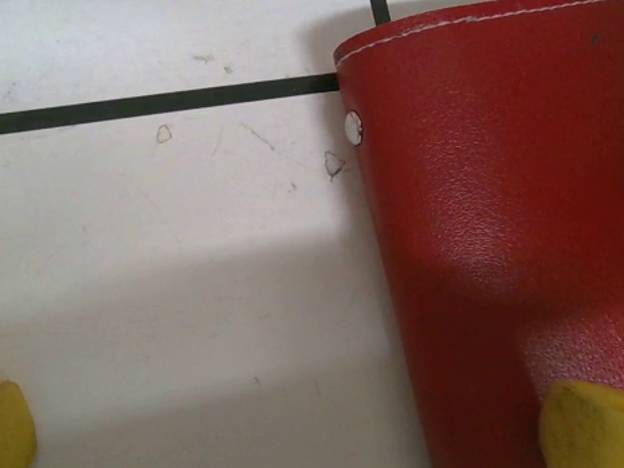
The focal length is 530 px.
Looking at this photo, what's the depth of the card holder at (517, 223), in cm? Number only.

10.1

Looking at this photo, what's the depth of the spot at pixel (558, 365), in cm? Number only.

10.0

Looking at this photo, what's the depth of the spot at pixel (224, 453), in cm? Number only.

10.1

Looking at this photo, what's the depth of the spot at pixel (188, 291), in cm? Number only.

10.1

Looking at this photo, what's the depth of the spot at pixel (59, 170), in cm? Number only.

9.6

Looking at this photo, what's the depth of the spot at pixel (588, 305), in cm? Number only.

10.3

